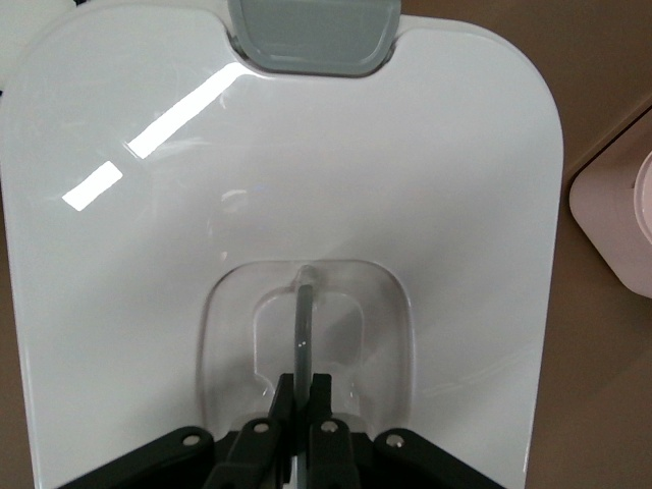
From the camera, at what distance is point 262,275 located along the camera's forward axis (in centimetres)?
18.6

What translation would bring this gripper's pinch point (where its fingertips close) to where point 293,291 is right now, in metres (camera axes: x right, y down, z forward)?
(-0.007, -0.042, 0.025)

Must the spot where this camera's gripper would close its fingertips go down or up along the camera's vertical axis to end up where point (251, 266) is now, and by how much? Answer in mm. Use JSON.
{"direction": "up", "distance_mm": 54}

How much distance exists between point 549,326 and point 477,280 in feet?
1.303

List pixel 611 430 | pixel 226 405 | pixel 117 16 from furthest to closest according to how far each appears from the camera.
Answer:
pixel 611 430
pixel 226 405
pixel 117 16

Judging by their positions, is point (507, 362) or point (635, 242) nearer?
point (507, 362)

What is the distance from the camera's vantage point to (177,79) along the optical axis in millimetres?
151

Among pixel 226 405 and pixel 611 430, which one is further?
pixel 611 430

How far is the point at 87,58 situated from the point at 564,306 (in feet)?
1.831

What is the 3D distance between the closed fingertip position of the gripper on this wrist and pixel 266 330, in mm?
41

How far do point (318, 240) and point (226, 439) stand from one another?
92 millimetres

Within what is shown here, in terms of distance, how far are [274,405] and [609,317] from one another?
0.549 m

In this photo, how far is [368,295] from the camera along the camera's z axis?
0.194 meters

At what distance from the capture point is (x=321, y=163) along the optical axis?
0.166m

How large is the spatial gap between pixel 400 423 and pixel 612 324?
0.468 metres

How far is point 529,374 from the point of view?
0.631 feet

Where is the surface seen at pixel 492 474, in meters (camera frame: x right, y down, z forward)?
(0.082, 0.113, 0.196)

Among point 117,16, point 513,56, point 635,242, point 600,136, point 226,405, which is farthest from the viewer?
point 600,136

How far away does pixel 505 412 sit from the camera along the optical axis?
0.639ft

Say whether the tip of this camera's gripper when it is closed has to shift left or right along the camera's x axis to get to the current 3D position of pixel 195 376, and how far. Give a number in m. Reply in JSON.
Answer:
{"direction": "left", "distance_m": 0.052}

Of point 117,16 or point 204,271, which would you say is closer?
point 117,16

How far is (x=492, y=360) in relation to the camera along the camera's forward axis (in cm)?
19.3

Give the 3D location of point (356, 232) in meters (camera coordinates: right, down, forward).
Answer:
(0.012, -0.007, 0.181)

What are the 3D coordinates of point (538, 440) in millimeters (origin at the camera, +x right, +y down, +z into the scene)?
(280, 257, 524)

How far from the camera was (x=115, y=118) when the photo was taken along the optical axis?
151 mm

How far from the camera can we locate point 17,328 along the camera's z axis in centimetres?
15.6

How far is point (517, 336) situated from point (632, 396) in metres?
0.493
